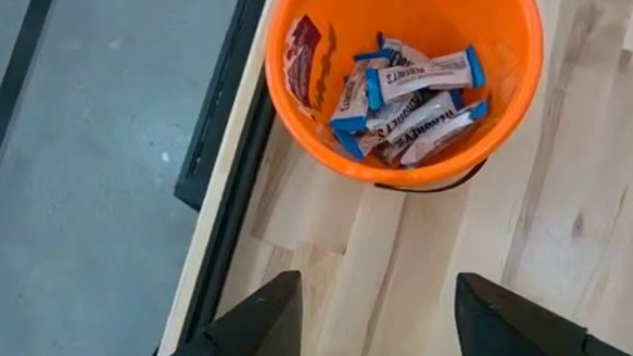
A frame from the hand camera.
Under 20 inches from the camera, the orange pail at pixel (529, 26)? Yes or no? yes
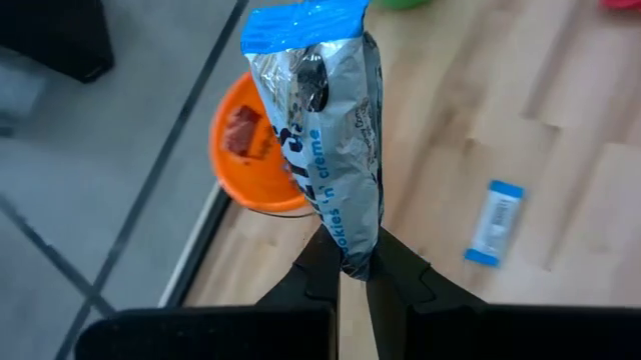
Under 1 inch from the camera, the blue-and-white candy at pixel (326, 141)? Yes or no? no
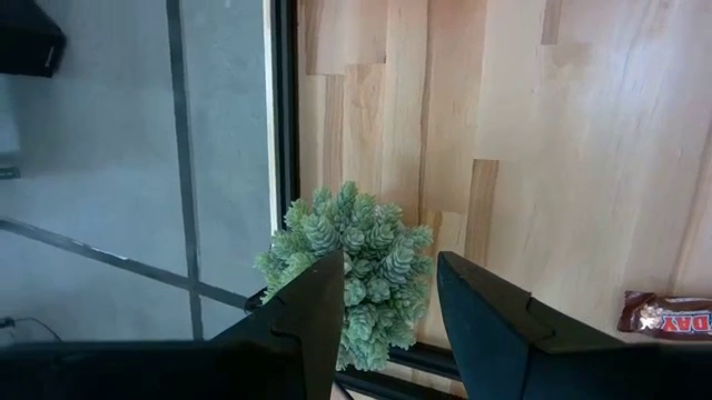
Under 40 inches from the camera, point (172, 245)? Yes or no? no
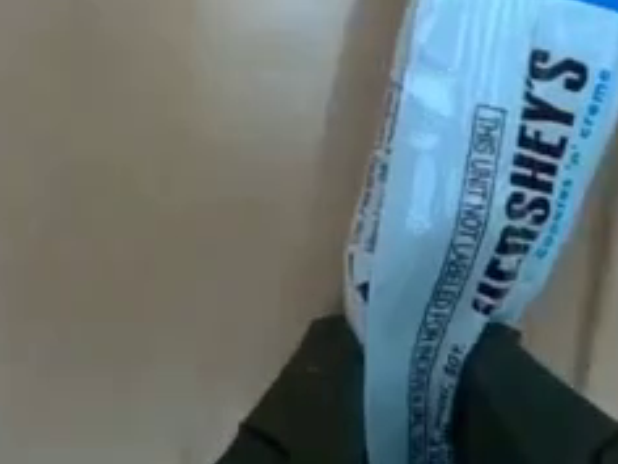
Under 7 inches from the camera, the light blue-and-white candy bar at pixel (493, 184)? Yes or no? yes
